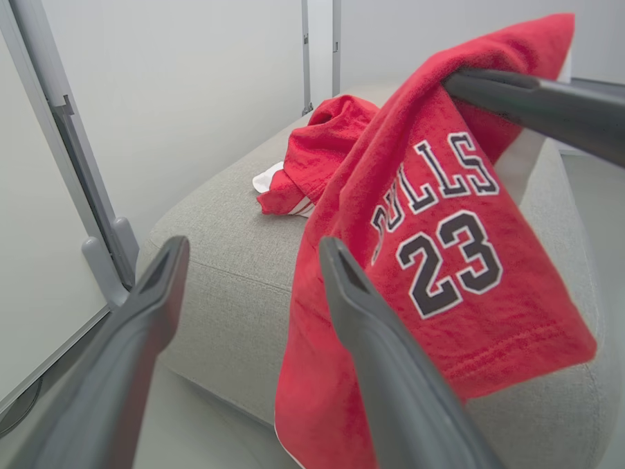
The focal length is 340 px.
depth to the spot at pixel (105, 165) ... 63.4 cm
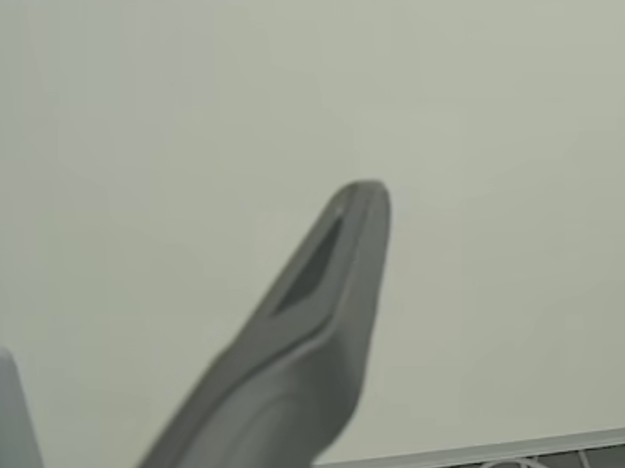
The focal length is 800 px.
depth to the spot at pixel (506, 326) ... 77.3 cm
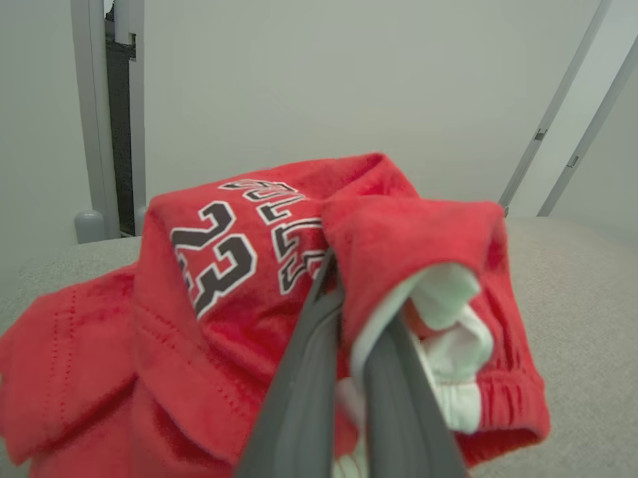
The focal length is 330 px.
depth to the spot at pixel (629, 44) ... 68.0 cm
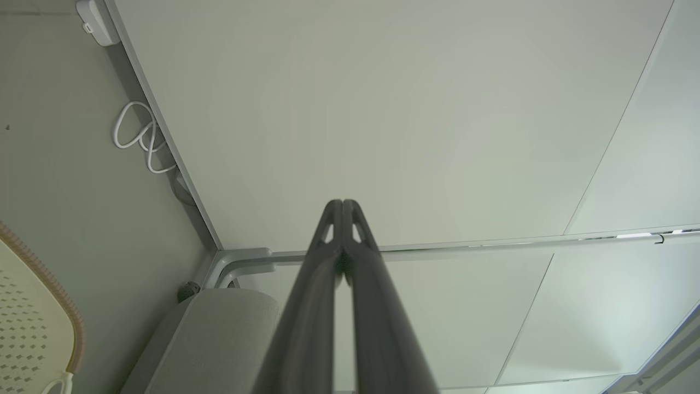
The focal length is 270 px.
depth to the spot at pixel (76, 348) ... 34.1 cm
